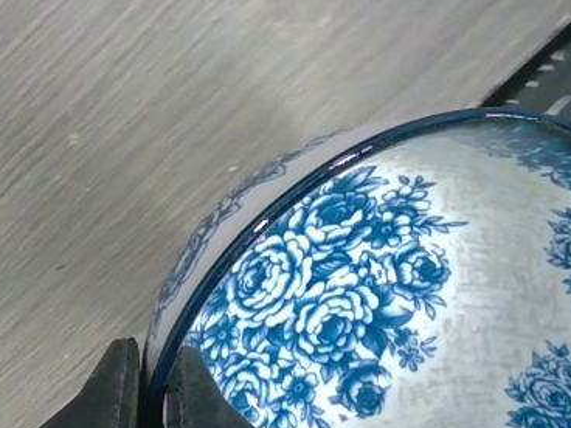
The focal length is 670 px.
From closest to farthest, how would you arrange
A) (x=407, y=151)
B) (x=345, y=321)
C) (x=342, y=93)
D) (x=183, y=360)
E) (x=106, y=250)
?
(x=183, y=360), (x=407, y=151), (x=345, y=321), (x=106, y=250), (x=342, y=93)

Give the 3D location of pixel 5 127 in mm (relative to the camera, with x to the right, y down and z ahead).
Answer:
(-120, -38, 276)

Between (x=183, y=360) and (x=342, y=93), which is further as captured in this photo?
(x=342, y=93)

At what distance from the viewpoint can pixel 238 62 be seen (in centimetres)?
30.4

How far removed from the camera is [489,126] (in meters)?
0.142

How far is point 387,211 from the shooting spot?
172mm

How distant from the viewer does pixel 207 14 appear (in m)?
0.298

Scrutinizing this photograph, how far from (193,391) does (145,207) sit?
0.200 m

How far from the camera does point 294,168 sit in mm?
126

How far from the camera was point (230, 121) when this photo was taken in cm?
30.7

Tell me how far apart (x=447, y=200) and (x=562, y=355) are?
0.049 meters

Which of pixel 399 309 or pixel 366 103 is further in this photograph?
pixel 366 103

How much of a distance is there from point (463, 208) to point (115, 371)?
9.6 centimetres

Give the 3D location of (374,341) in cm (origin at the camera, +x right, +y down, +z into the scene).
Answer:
(2.4, 3.5, 18.8)

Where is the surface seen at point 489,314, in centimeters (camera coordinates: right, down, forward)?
(5.2, 2.6, 18.4)

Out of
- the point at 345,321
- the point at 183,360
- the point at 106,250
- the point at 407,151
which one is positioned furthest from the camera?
the point at 106,250

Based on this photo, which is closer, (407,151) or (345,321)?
(407,151)

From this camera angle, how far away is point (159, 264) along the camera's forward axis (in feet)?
0.997

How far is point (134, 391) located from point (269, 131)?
0.217m

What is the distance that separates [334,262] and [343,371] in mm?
33

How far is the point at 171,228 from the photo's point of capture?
0.997ft

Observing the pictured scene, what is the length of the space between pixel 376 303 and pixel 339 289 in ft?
0.040

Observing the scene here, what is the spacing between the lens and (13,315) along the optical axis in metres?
0.286
